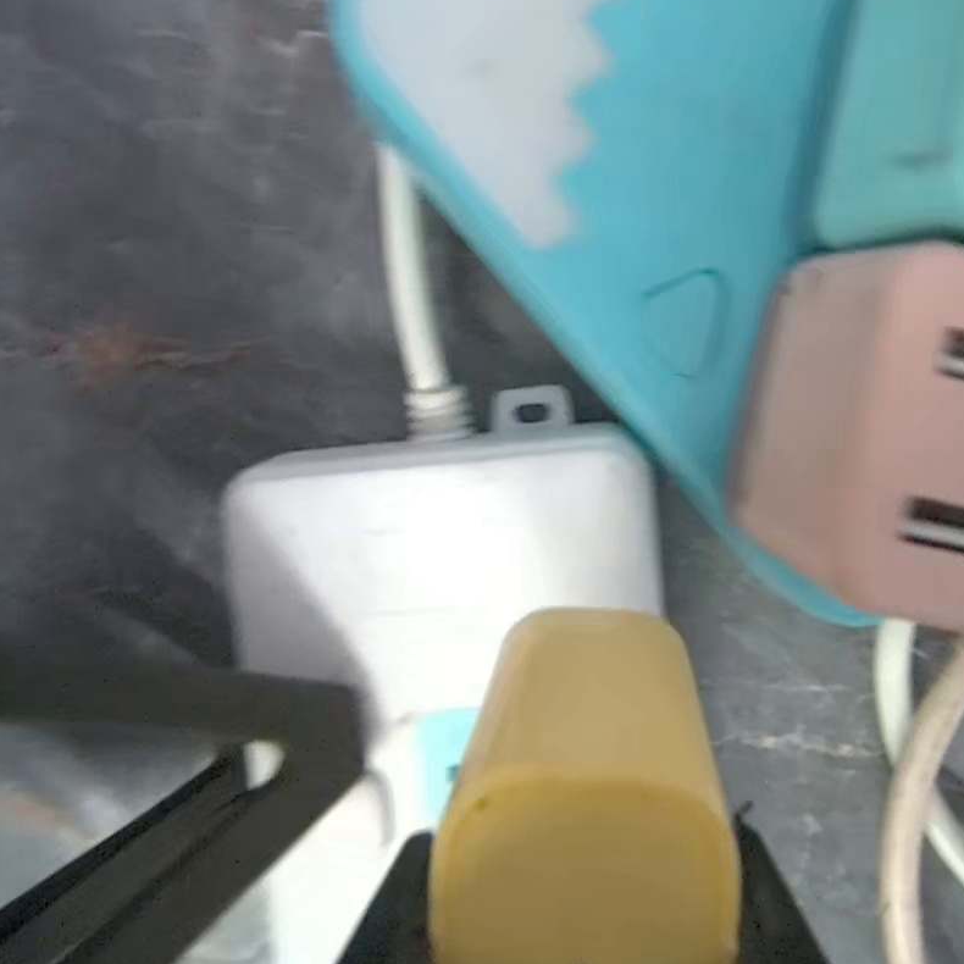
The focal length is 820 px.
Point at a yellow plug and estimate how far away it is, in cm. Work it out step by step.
Location: (582, 843)
Endpoints: (430, 890), (739, 892)
Span in pixels = √((739 - 430)² + (892 - 890)²) = 309 px
True span ≈ 2.8 cm
Depth = focal length · true span / span in pixels = 820 · 2.8 / 309 = 7.4 cm
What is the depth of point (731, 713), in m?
0.176
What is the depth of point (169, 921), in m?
0.117
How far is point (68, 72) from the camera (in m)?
0.175
